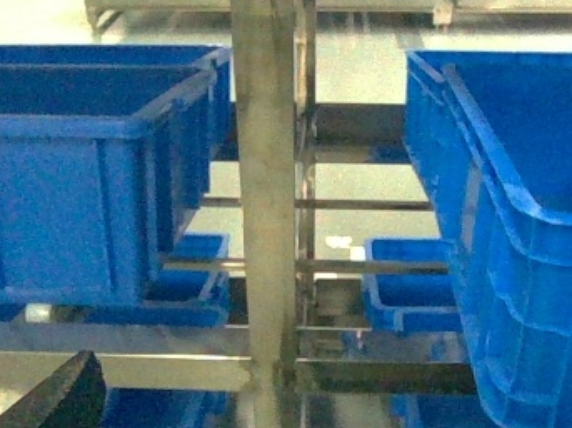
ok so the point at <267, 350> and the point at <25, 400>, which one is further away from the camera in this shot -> point at <267, 350>
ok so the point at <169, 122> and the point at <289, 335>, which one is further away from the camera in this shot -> point at <169, 122>
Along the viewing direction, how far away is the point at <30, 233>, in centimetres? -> 59.3
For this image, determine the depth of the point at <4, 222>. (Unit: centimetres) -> 59.1
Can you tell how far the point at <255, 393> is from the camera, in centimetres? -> 57.6
